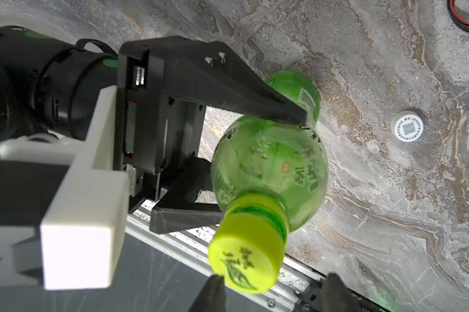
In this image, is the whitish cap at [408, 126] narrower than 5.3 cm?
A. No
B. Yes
B. Yes
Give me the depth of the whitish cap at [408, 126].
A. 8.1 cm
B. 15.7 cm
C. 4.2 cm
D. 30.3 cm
D. 30.3 cm
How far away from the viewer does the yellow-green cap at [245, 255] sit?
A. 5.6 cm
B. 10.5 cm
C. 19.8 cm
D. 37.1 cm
B. 10.5 cm
